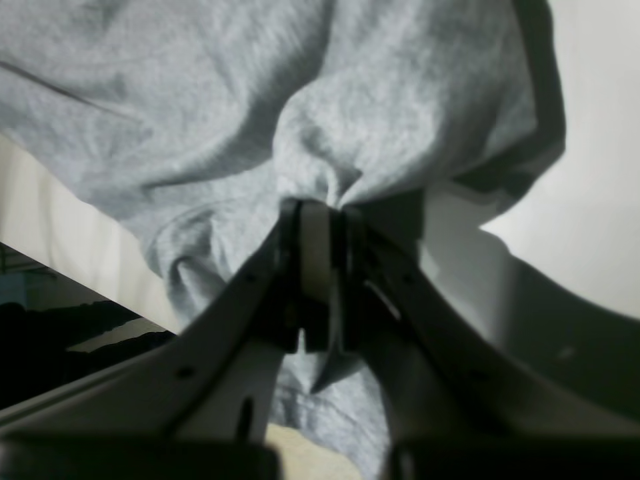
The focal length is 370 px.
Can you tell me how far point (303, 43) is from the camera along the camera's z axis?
12.5 cm

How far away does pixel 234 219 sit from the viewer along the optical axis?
15.8 centimetres

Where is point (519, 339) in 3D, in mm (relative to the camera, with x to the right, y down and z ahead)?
(70, 35, 127)

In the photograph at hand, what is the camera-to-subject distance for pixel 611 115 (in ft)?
0.35

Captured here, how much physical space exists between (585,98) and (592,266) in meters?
0.05

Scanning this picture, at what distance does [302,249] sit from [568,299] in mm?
92

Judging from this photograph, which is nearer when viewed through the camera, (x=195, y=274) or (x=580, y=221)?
(x=580, y=221)

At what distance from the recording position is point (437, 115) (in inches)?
3.76

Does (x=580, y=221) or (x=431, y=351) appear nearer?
(x=431, y=351)

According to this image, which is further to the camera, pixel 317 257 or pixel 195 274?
pixel 195 274

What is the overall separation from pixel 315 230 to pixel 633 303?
0.10 m

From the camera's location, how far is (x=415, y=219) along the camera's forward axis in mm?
140

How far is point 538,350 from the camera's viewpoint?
12.4cm

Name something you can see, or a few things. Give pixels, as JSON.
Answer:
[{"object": "fabric", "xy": [198, 99]}]

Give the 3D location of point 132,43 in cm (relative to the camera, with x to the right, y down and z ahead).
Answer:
(-10.5, -11.0, 20.6)

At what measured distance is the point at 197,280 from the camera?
6.43 inches

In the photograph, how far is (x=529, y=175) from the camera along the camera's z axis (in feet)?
0.40

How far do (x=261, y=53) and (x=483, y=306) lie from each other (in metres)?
0.12
